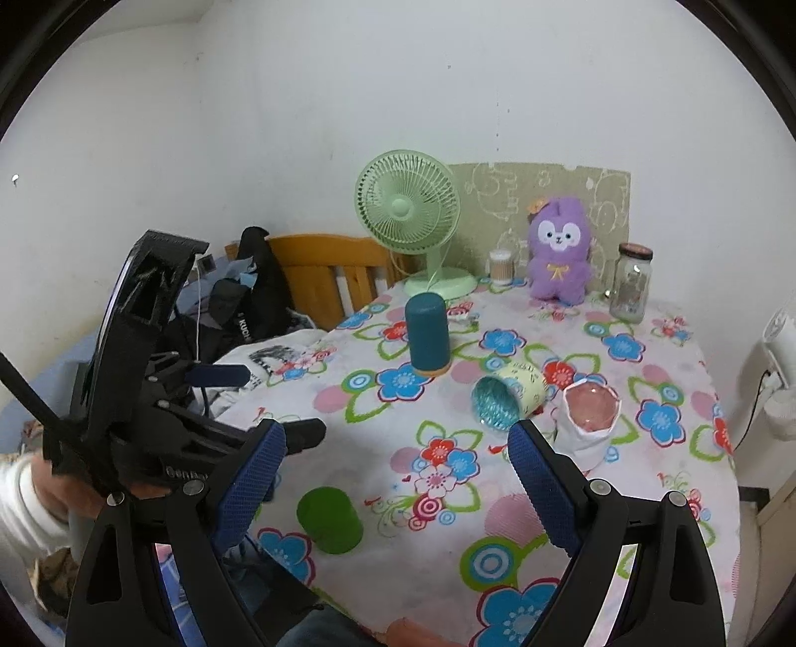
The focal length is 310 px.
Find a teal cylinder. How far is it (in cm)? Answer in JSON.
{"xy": [427, 313], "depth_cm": 38.6}
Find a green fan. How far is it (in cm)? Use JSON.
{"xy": [407, 198], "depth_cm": 51.8}
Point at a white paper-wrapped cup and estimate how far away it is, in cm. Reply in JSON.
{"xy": [587, 448], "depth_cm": 23.0}
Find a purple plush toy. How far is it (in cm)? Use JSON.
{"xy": [559, 234], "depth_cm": 52.2}
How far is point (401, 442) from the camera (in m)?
0.338
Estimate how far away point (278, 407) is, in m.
0.420
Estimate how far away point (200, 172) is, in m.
1.114
